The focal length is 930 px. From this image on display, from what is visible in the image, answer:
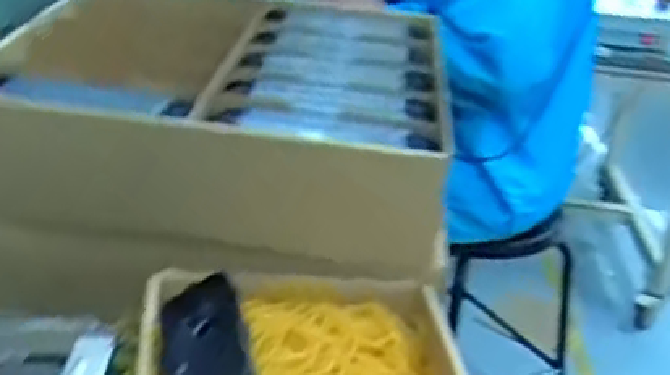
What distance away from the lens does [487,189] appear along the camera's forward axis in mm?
1413

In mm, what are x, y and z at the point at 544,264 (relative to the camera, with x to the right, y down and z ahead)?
(438, 161, 1960)

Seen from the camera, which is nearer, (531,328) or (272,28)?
(272,28)

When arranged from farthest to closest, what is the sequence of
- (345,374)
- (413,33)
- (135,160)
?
(413,33)
(135,160)
(345,374)

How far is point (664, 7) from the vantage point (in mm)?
2137

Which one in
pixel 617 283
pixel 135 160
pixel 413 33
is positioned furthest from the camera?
pixel 617 283

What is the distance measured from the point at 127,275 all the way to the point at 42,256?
64mm

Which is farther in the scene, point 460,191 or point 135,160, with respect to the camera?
point 460,191

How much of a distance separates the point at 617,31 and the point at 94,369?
1.711 metres

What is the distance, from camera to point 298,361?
547 millimetres

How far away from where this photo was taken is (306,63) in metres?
0.773

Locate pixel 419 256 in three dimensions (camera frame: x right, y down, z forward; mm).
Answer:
(59, 48, 653)

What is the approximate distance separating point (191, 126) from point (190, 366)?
0.156 meters

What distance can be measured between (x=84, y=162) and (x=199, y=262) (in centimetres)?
11.1

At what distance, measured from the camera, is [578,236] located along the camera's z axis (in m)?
2.569

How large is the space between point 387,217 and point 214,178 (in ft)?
0.396

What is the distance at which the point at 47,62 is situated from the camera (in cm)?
77.0

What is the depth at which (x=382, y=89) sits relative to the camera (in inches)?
29.22

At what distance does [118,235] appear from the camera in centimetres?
67.5

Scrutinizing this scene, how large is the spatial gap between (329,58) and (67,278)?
0.281 meters

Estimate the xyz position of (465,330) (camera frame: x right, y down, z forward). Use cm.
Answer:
(28.7, 31.6, 206.8)

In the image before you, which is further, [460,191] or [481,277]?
[481,277]

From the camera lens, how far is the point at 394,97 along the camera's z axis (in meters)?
0.731
